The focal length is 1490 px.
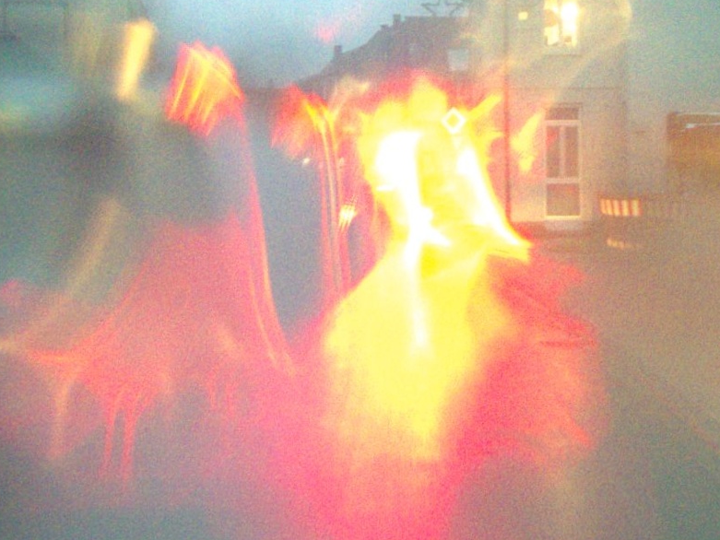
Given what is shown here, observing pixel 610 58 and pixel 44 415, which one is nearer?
pixel 44 415

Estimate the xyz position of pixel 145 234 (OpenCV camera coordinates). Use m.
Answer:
(-5.51, -0.90, 39.37)

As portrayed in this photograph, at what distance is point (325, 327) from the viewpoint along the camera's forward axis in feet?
75.4

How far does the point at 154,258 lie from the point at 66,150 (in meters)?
36.2

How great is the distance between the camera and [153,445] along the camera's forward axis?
27.9 feet

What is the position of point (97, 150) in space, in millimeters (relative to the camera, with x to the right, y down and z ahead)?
(-12788, -5599, 74482)

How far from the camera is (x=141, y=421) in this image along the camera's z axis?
921cm

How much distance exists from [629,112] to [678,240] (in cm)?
1190

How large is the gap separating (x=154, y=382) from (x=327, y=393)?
51.2 inches

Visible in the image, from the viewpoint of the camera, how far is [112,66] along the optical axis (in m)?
74.2

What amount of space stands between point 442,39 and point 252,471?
37733 millimetres

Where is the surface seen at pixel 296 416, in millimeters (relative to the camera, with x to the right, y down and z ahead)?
(-384, 864, 9400)

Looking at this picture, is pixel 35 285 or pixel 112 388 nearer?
pixel 112 388

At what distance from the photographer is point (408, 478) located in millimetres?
7485

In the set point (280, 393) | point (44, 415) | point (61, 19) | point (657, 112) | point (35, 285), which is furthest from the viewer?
point (61, 19)

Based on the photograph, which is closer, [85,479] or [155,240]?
[85,479]

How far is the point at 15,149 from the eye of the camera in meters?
40.4

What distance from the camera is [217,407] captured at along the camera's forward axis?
9.99m

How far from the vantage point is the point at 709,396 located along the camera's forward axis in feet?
32.8

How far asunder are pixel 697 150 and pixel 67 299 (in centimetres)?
1185

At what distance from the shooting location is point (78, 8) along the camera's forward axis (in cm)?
7388

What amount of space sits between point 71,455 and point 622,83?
27911 mm

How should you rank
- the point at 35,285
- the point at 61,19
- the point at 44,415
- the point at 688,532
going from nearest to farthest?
the point at 688,532
the point at 44,415
the point at 35,285
the point at 61,19
